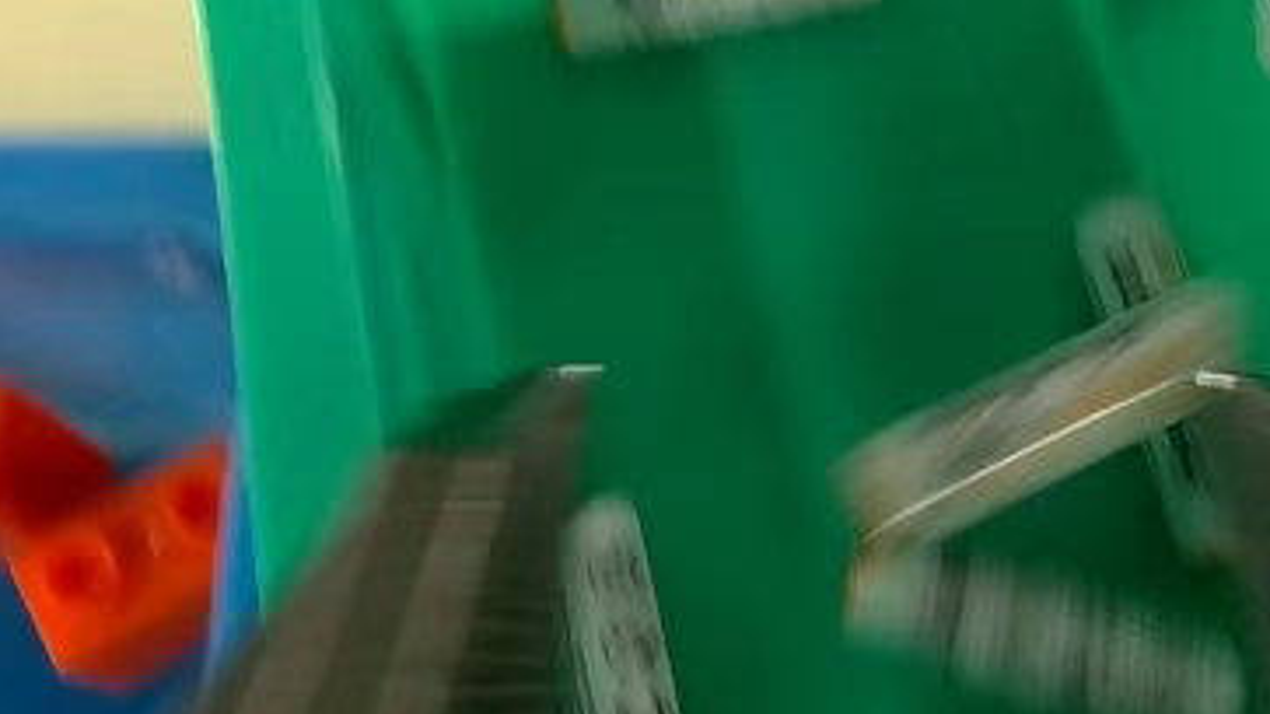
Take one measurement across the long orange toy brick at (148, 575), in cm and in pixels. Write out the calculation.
Actual span ≈ 2.1 cm
Opposite edges: (109, 495), (187, 652)
Span in pixels = sqrt((187 - 109)^2 + (652 - 495)^2) = 175 px
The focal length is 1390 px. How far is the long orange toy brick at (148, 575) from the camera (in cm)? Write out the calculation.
Distance = focal length * actual span / span in pixels = 1390 * 2.1 / 175 = 16.7 cm
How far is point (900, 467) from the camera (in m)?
0.173
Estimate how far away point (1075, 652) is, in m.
0.169
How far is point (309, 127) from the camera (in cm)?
11.3
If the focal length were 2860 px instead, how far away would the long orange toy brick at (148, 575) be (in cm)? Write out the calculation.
Distance = focal length * actual span / span in pixels = 2860 * 2.1 / 175 = 34.3 cm
